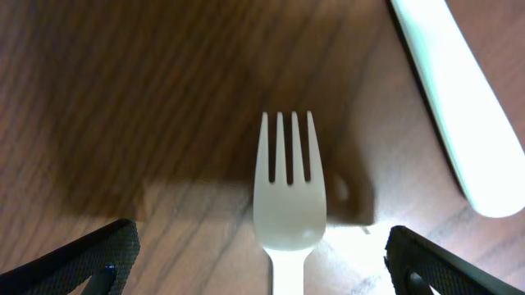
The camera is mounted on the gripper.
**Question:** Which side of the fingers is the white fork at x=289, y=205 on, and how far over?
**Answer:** Probably 1.0 centimetres right.

